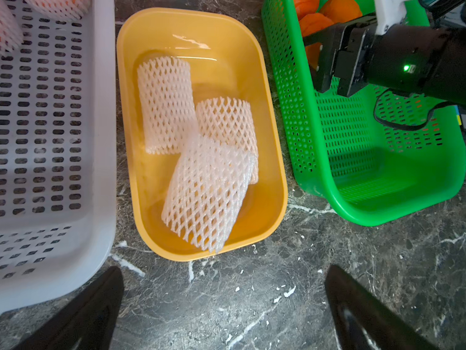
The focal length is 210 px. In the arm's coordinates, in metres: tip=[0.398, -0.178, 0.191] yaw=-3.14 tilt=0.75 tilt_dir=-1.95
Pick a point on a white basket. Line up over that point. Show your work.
White basket: at (11, 257)
Where the gripper would land: (181, 239)
Error right in the picture ≈ -0.128 m
Error up in the picture ≈ -0.006 m
Picture right, in the arm's axes = (cos(yaw), sin(yaw)) = (cos(-3.14), sin(-3.14)) = (-1.000, -0.002)
Picture up, in the arm's axes = (-sin(yaw), cos(yaw)) = (0.002, -1.000)
Move = error right × picture right + error up × picture up = -0.128 × (-1.000, -0.002) + (-0.006) × (0.002, -1.000) = (0.128, 0.006) m
New position = tip + move = (0.398, -0.178) + (0.128, 0.006) = (0.526, -0.172) m
Length of the move = √(0.128² + 0.006²) = 0.128 m
Lined up before the move (within 0.02 m)? 0.128 ≥ 0.02, so no
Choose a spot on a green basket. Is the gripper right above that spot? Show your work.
Green basket: at (383, 172)
Where the gripper would land: (181, 239)
Error right in the picture ≈ 0.353 m
Error up in the picture ≈ 0.084 m
Picture right, in the arm's axes = (cos(yaw), sin(yaw)) = (cos(-3.14), sin(-3.14)) = (-1.000, -0.002)
Picture up, in the arm's axes = (-sin(yaw), cos(yaw)) = (0.002, -1.000)
Move = error right × picture right + error up × picture up = 0.353 × (-1.000, -0.002) + 0.084 × (0.002, -1.000) = (-0.353, -0.085) m
New position = tip + move = (0.398, -0.178) + (-0.353, -0.085) = (0.045, -0.263) m
Length of the move = √((-0.353)² + (-0.085)²) = 0.363 m
Lined up (within 0.02 m)? 0.363 ≥ 0.02, so no
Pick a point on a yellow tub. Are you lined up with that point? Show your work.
Yellow tub: at (207, 38)
Where the gripper would land: (181, 239)
Error right in the picture ≈ 0.024 m
Error up in the picture ≈ 0.226 m
Picture right, in the arm's axes = (cos(yaw), sin(yaw)) = (cos(-3.14), sin(-3.14)) = (-1.000, -0.002)
Picture up, in the arm's axes = (-sin(yaw), cos(yaw)) = (0.002, -1.000)
Move = error right × picture right + error up × picture up = 0.024 × (-1.000, -0.002) + 0.226 × (0.002, -1.000) = (-0.024, -0.226) m
New position = tip + move = (0.398, -0.178) + (-0.024, -0.226) = (0.374, -0.404) m
Length of the move = √((-0.024)² + (-0.226)²) = 0.227 m
Lined up (within 0.02 m)? 0.227 ≥ 0.02, so no
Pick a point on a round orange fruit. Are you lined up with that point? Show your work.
Round orange fruit: at (315, 21)
Where the gripper would land: (181, 239)
Error right in the picture ≈ 0.162 m
Error up in the picture ≈ 0.257 m
Picture right, in the arm's axes = (cos(yaw), sin(yaw)) = (cos(-3.14), sin(-3.14)) = (-1.000, -0.002)
Picture up, in the arm's axes = (-sin(yaw), cos(yaw)) = (0.002, -1.000)
Move = error right × picture right + error up × picture up = 0.162 × (-1.000, -0.002) + 0.257 × (0.002, -1.000) = (-0.161, -0.257) m
New position = tip + move = (0.398, -0.178) + (-0.161, -0.257) = (0.237, -0.435) m
Length of the move = √((-0.161)² + (-0.257)²) = 0.303 m
Lined up (within 0.02 m)? 0.303 ≥ 0.02, so no
